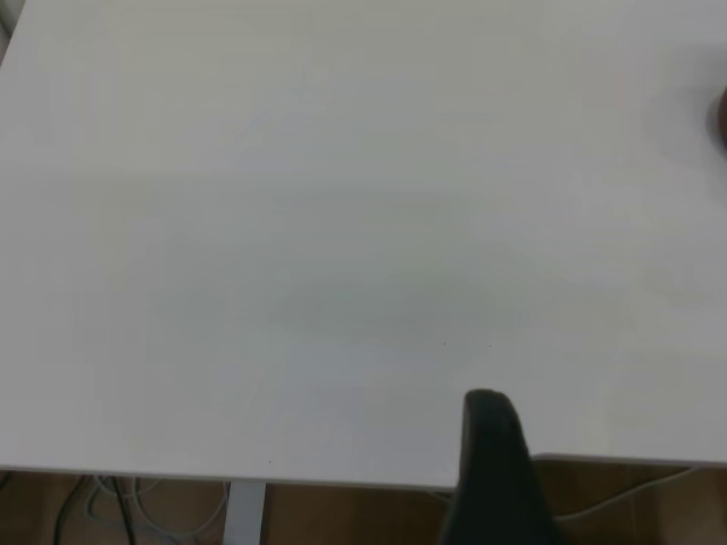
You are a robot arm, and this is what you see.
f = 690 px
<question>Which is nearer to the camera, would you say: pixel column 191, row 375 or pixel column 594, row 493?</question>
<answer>Pixel column 191, row 375 is the nearer one.</answer>
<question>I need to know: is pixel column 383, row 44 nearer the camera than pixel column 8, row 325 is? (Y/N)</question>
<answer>N.</answer>
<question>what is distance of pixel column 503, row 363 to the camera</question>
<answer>It's roughly 48.1 cm from the lens.</answer>
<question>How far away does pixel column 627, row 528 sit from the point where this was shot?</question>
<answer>124.0 cm from the camera.</answer>
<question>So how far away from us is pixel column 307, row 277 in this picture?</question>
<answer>Approximately 51.2 cm.</answer>
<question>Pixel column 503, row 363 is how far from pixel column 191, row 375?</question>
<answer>About 21.5 cm, straight-line.</answer>
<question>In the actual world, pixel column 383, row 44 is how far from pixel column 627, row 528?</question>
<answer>The distance is about 100.4 cm.</answer>
